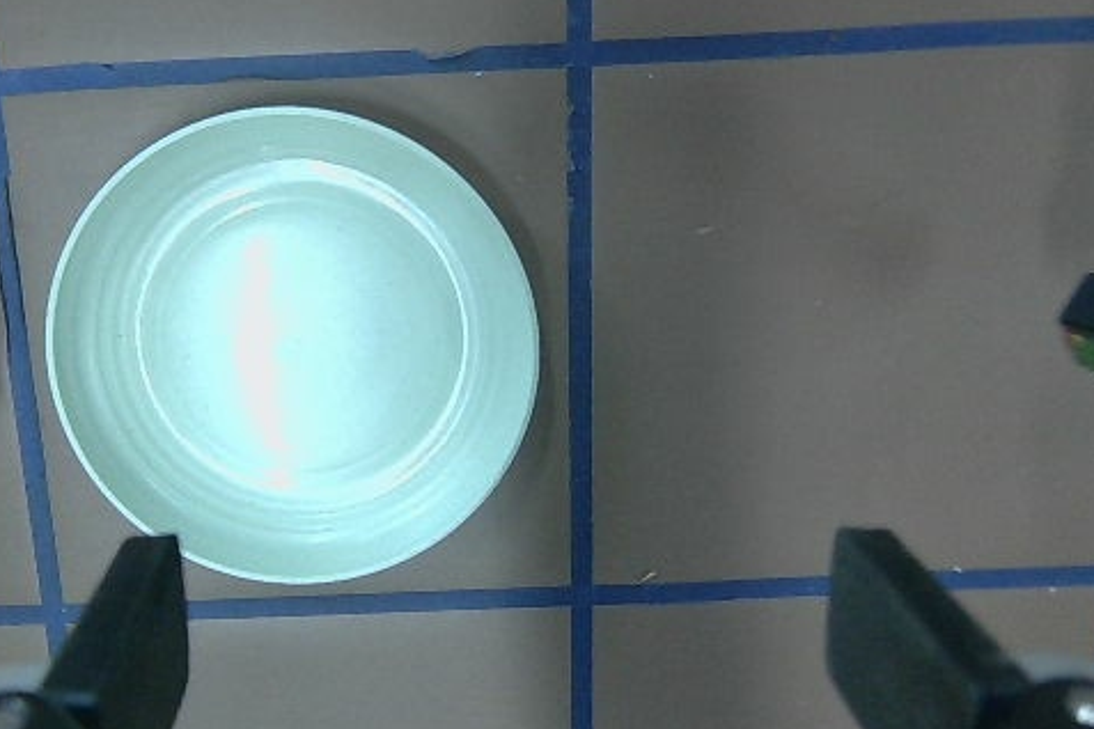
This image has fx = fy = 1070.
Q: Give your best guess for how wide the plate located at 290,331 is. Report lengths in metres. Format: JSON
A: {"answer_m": 0.197}
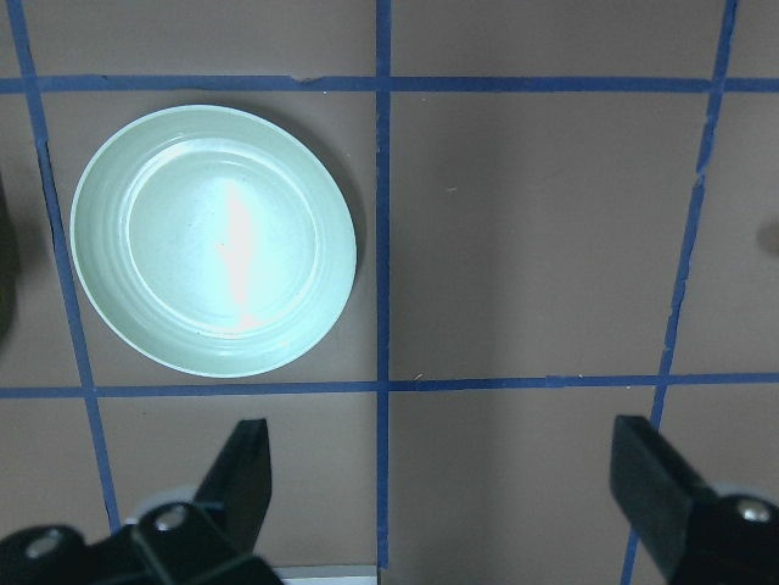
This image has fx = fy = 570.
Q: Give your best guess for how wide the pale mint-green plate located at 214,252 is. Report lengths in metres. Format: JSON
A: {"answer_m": 0.198}
